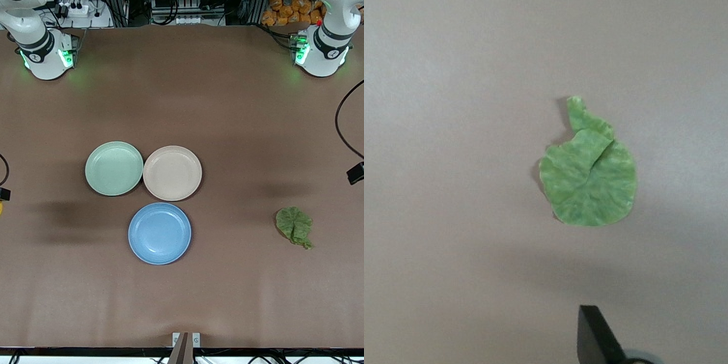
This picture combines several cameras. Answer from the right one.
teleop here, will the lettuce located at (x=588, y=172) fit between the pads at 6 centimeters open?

no

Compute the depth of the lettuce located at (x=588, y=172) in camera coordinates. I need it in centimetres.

The camera is 42.5 centimeters from the lettuce located at (x=588, y=172).

